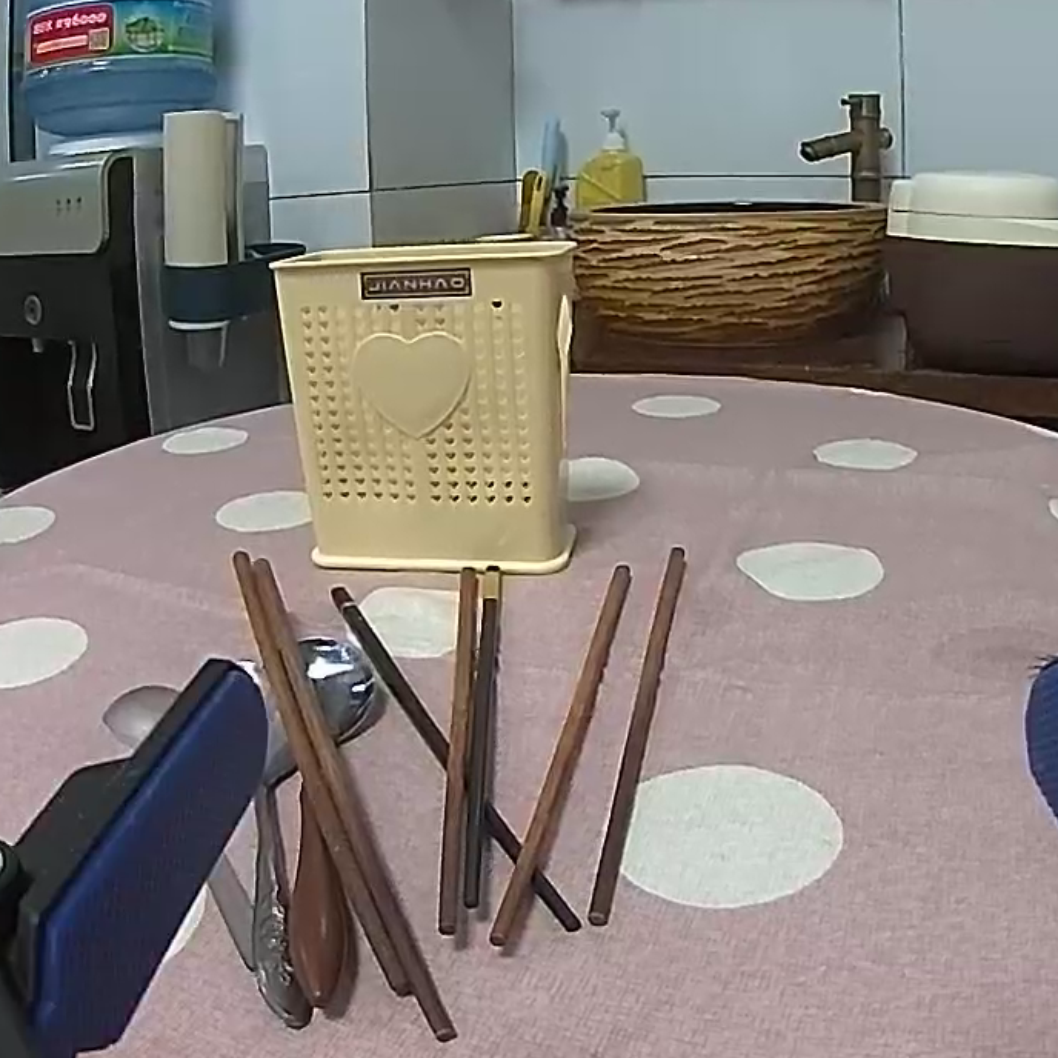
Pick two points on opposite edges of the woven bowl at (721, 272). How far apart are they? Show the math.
Physical span ≈ 14.2 cm
Edges: (729, 203), (729, 342)
Span in pixels = 342 − 203 = 139 px
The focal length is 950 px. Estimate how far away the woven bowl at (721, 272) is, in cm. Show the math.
Distance = focal length × physical span / span in pixels = 950 × 14.2 / 139 = 97.1 cm
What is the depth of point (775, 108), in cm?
129.8
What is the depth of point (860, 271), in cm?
99.2
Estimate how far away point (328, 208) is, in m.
1.096
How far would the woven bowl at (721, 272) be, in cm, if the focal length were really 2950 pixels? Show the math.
Distance = focal length × physical span / span in pixels = 2950 × 14.2 / 139 = 301.4 cm
